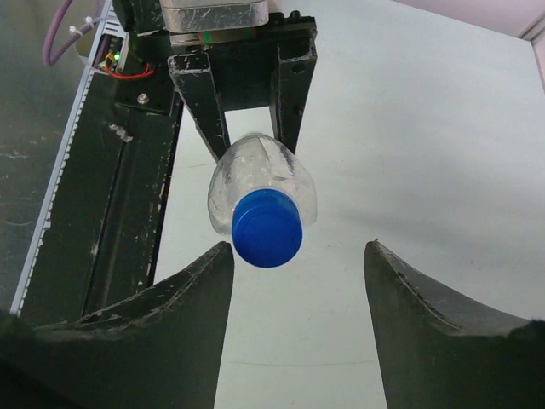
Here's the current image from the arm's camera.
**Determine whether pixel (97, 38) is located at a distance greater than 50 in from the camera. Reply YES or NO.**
NO

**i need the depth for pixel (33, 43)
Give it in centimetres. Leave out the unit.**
51.1

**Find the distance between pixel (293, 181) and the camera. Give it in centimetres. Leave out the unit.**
19.1

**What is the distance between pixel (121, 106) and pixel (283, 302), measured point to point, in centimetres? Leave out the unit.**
33.5

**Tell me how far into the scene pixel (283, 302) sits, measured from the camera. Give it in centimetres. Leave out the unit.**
46.2

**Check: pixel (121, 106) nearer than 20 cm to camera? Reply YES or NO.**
NO

